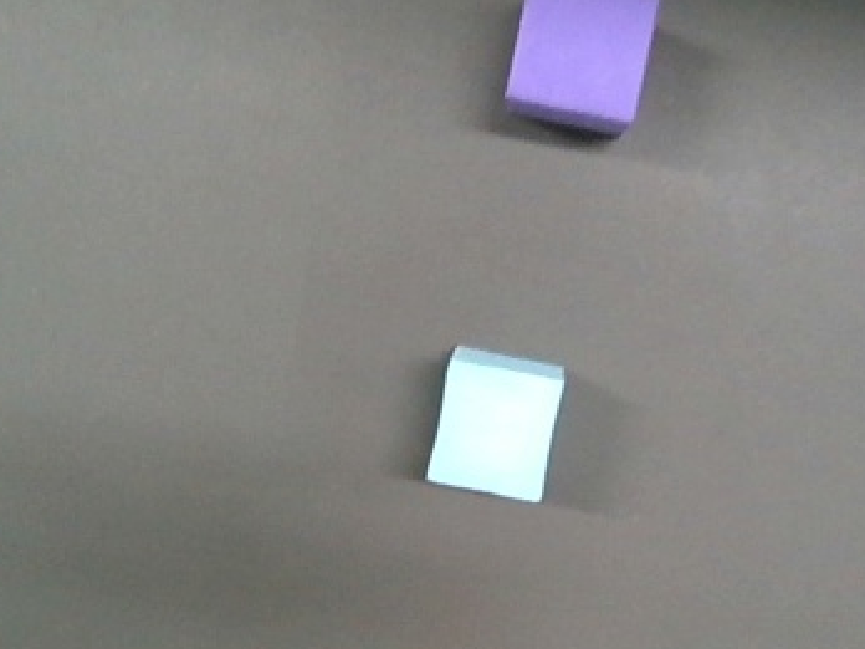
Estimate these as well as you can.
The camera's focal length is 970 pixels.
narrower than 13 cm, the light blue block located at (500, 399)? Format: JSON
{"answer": true}
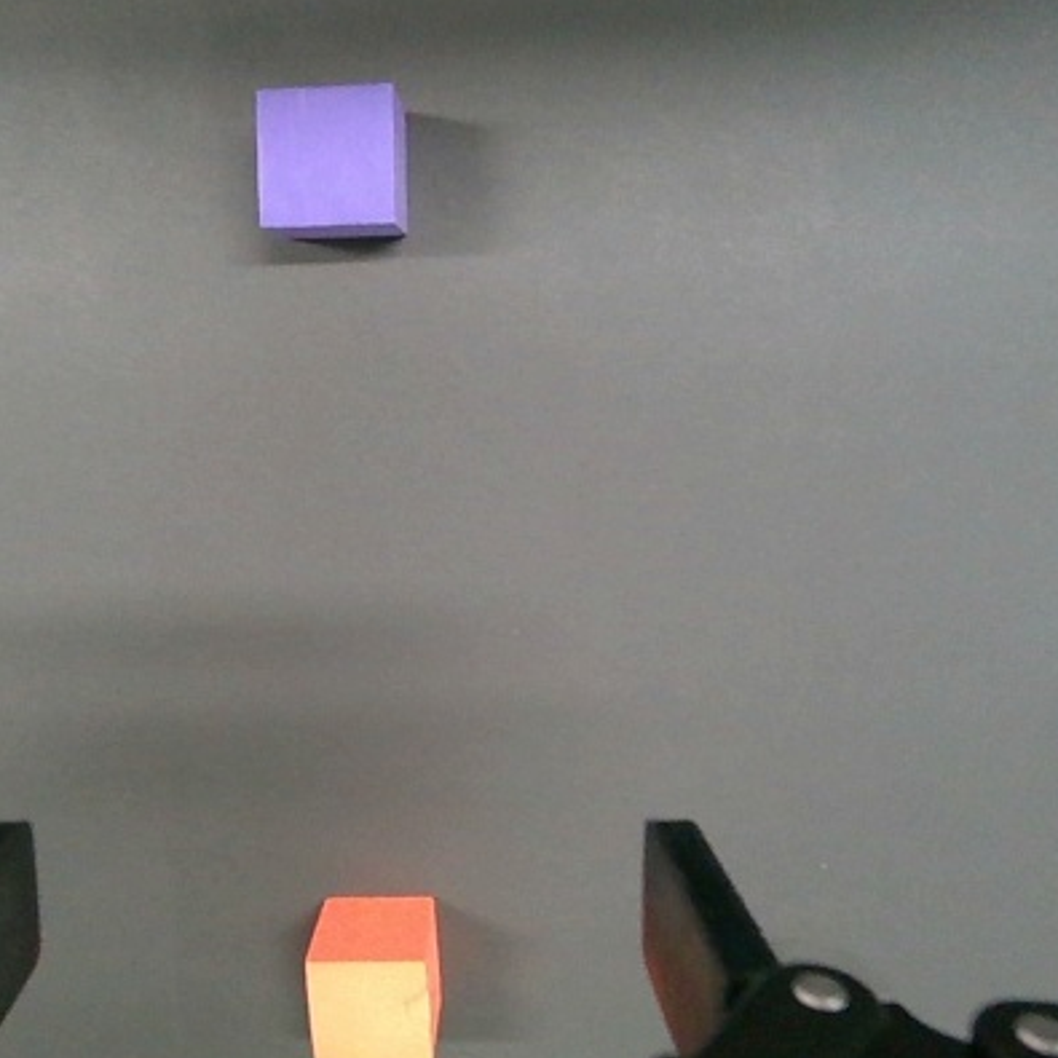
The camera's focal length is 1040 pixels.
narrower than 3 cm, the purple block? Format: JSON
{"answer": false}
